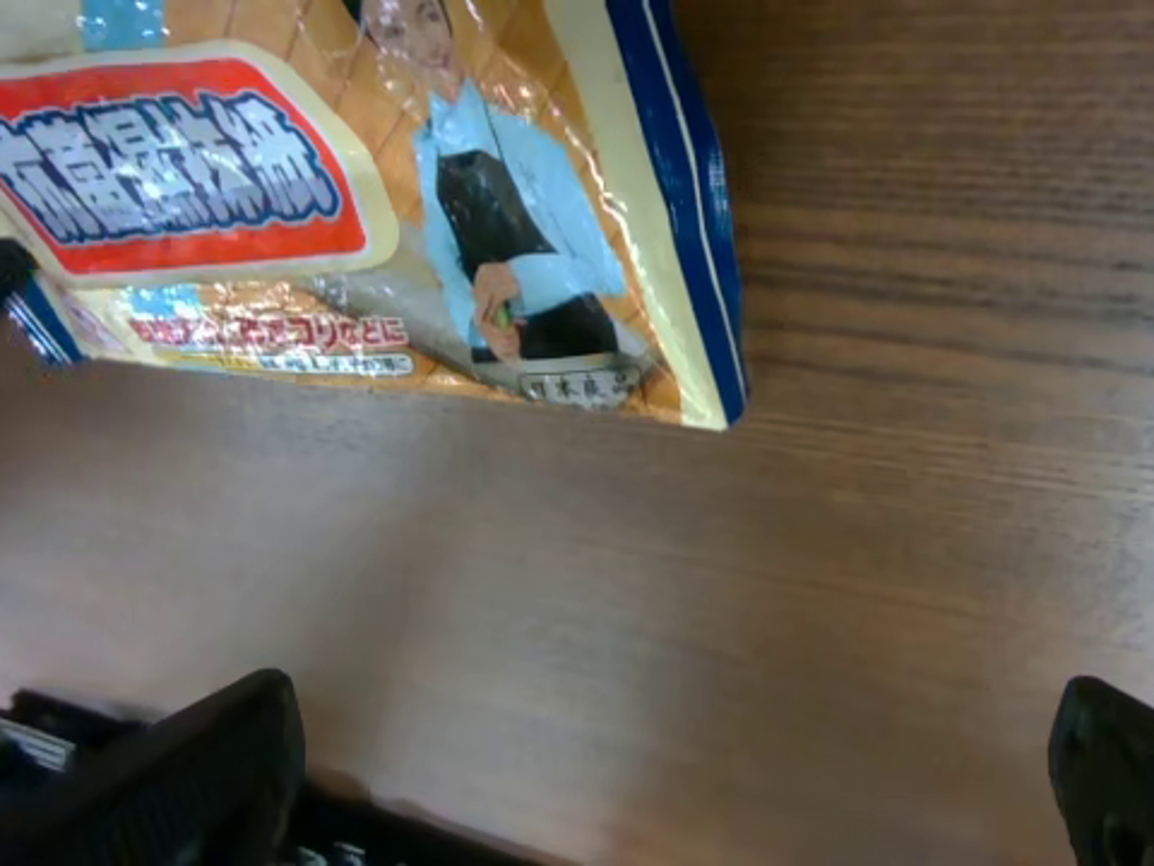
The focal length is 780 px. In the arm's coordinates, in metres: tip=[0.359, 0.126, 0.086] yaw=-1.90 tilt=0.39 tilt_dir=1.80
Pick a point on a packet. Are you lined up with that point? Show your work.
Packet: pixel (352, 193)
Going straight down, the gripper lands at: (823, 346)
Gap right in the image ≈ -0.087 m
Gap up in the image ≈ 0.034 m
Image right, in the arm's axes = (cos(yaw), sin(yaw)) = (cos(-1.90), sin(-1.90)) = (-0.323, -0.946)
Image up, in the arm's axes = (-sin(yaw), cos(yaw)) = (0.946, -0.323)
Move = gap right × image right + gap up × image up = -0.087 × (-0.323, -0.946) + 0.034 × (0.946, -0.323) = (0.060, 0.071) m
Goal = tip + move = (0.359, 0.126) + (0.060, 0.071) = (0.419, 0.197) m
Distance to move = √(0.060² + 0.071²) = 0.093 m
Lined up (within 0.02 m)? 0.093 ≥ 0.02, so no
